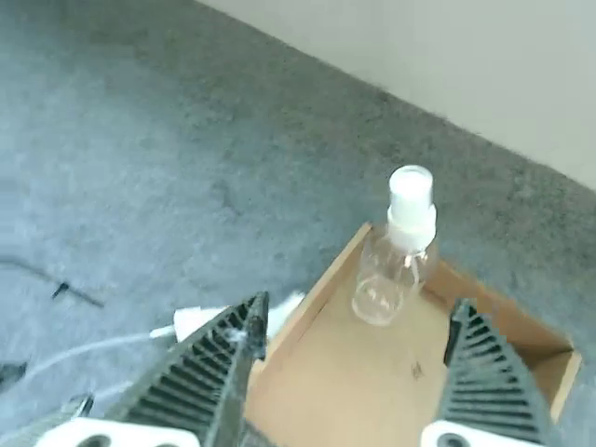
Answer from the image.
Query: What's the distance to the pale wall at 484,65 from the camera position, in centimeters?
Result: 33.6cm
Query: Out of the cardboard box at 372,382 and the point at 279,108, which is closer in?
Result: the cardboard box at 372,382
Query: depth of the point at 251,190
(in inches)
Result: 13.8in
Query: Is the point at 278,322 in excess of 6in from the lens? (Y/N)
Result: Y
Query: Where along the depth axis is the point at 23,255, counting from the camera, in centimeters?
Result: 31.7cm
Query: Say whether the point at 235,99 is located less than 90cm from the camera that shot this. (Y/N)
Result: Y
